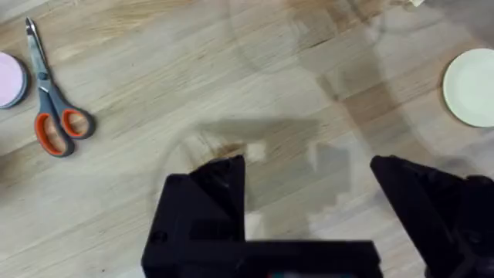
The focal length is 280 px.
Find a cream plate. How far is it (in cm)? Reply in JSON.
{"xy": [471, 87], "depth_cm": 40.8}
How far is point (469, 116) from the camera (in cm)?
40.7
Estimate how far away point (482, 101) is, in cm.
40.8
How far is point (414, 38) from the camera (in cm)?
41.6
